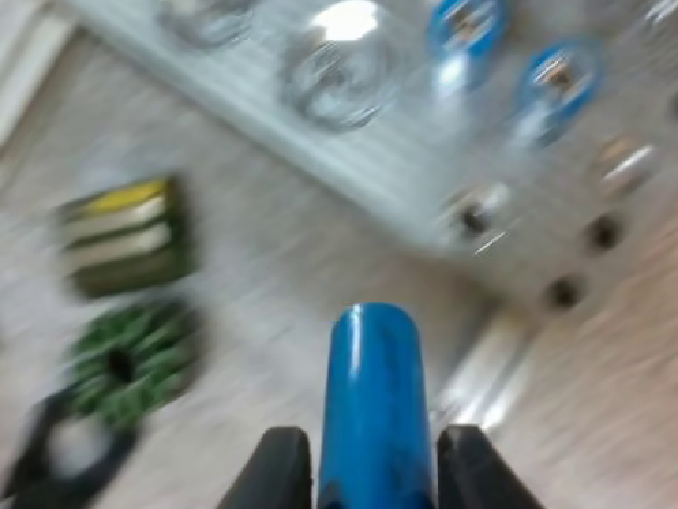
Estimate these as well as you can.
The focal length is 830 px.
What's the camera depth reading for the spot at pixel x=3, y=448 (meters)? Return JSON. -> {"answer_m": 0.339}
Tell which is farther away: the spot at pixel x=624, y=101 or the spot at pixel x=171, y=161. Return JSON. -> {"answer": "spot at pixel x=171, y=161"}
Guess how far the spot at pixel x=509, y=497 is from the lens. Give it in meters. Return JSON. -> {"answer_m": 0.091}
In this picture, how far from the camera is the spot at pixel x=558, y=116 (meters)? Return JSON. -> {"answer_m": 0.259}
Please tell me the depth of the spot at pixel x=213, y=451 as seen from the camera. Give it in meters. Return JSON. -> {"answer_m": 0.329}
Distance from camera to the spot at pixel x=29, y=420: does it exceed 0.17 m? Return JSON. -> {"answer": true}
